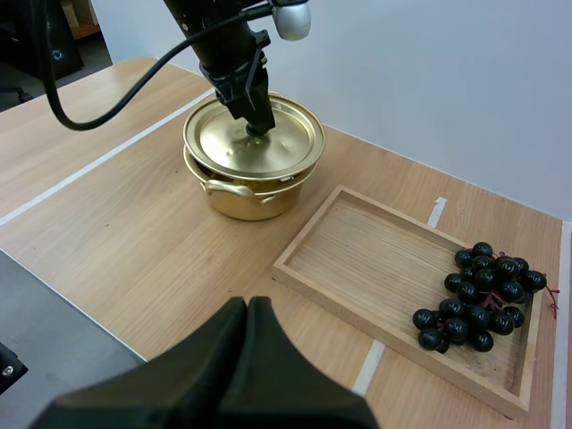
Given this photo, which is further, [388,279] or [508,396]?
[388,279]

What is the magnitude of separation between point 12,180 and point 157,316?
301mm

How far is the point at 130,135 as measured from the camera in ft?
1.778

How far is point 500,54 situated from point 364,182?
223mm

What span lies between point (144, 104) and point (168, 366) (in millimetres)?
626

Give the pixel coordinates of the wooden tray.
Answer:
[357,259]

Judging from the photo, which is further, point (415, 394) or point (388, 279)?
point (388, 279)

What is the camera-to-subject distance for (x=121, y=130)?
21.55 inches

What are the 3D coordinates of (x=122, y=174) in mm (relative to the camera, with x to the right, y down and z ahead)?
(-230, -60, 481)

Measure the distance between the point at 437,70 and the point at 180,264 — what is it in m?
0.405

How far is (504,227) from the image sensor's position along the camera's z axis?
466mm

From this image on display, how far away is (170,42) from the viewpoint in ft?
2.194

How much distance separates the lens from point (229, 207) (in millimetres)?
419

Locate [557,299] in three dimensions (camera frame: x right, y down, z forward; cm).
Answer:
(30.9, 9.4, 39.4)

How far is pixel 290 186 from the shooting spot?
390mm

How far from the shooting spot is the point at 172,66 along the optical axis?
698mm

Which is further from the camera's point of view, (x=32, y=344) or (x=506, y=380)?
(x=32, y=344)

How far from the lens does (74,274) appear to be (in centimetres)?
37.3
